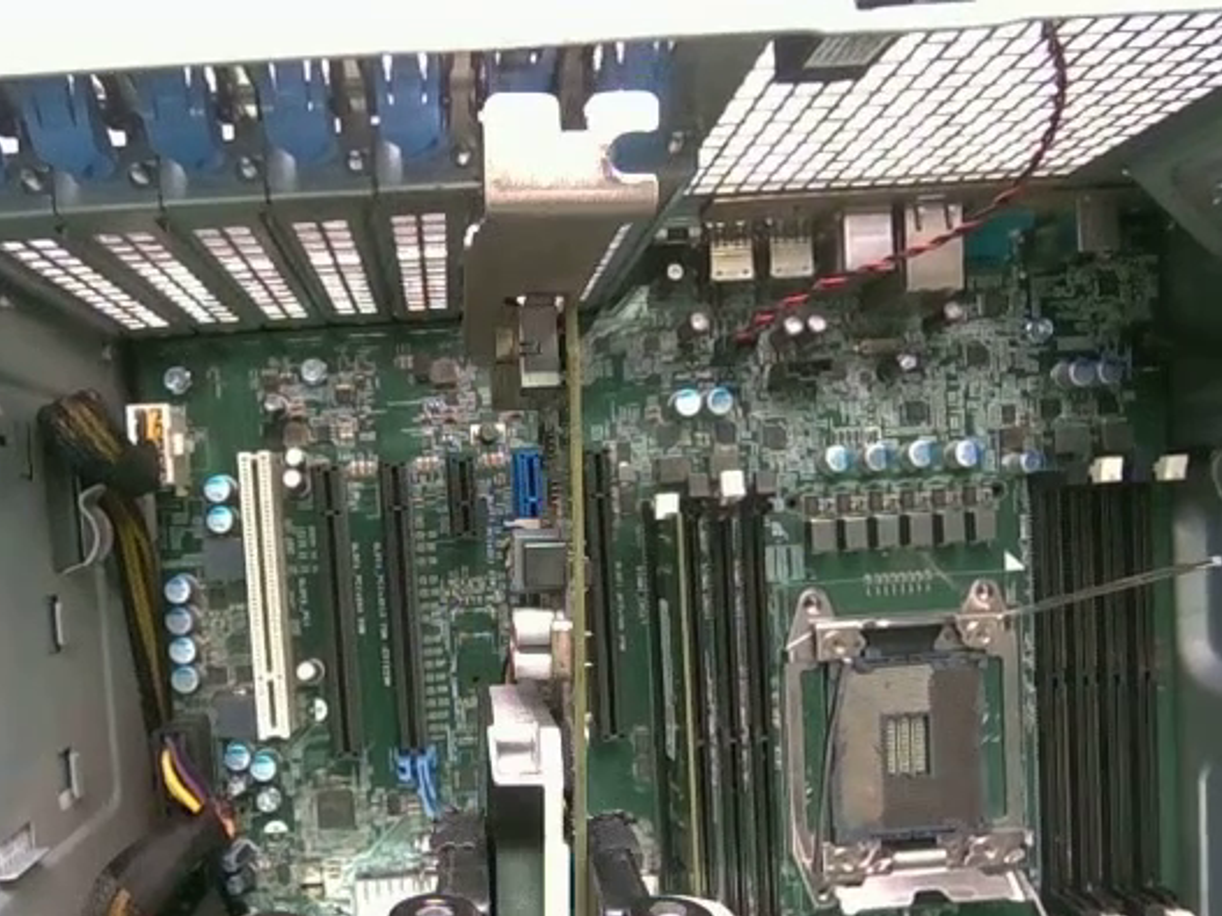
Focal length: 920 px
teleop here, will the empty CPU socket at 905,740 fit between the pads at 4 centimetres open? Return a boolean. False
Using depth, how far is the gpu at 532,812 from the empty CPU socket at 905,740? Around 20.1 centimetres, point to point.
